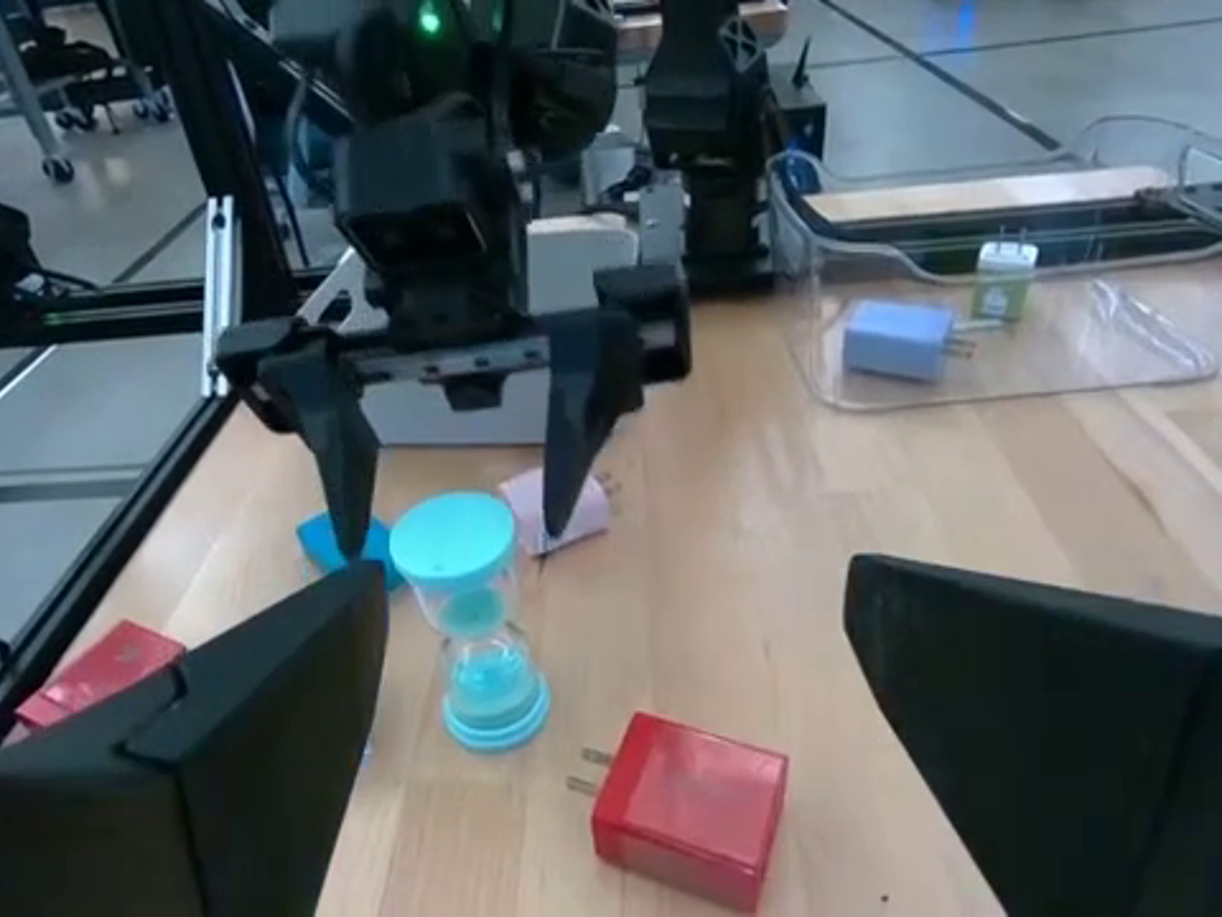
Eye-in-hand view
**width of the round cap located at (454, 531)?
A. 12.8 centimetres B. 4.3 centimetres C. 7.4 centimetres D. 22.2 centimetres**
B

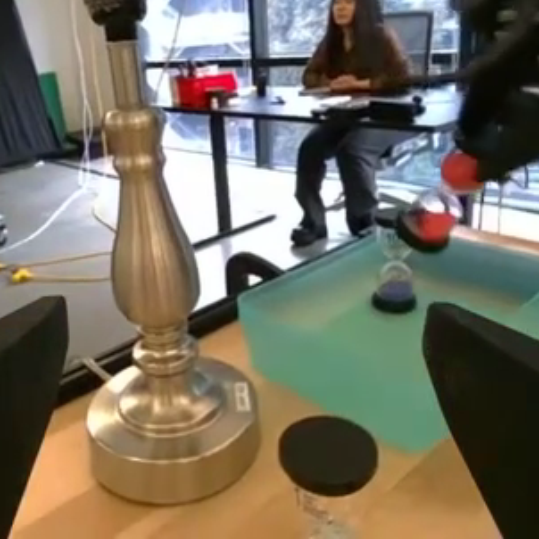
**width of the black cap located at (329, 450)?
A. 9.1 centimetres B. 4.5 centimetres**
B

